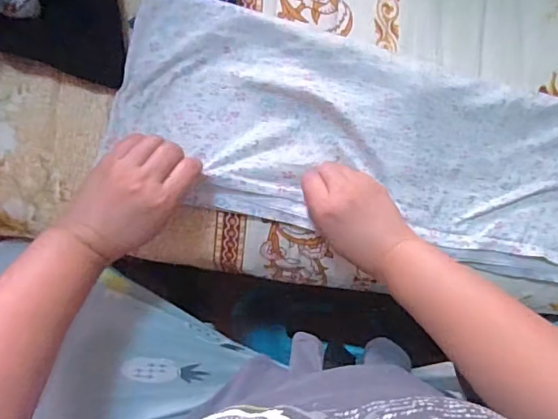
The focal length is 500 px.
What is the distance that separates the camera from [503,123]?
1.586 ft

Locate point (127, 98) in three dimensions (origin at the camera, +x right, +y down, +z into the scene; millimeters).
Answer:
(-139, -105, 497)

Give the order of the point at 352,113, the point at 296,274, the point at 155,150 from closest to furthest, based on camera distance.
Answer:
the point at 155,150, the point at 352,113, the point at 296,274

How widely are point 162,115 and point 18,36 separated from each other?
141mm

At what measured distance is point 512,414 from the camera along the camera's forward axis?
31.3 centimetres

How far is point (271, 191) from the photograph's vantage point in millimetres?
485

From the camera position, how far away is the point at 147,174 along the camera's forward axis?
419 millimetres

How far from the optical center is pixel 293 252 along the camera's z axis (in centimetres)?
50.6

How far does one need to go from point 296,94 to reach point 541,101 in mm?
249

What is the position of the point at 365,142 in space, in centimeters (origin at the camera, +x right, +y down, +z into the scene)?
(8.5, -6.5, 48.0)

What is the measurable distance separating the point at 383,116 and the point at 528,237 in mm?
195

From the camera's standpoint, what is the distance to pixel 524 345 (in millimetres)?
312

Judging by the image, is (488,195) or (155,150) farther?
(488,195)

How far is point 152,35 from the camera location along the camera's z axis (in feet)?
1.60

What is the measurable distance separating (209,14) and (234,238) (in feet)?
0.70

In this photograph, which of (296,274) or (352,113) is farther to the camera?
(296,274)

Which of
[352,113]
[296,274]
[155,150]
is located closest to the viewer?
[155,150]

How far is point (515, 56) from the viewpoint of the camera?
51.2cm

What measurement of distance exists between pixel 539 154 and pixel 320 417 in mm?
368

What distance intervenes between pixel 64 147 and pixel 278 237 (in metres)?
0.21

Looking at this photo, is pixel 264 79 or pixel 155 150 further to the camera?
pixel 264 79

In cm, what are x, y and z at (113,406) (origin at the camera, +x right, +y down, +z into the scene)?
(-14.5, 17.6, 47.7)

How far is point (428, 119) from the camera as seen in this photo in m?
0.48
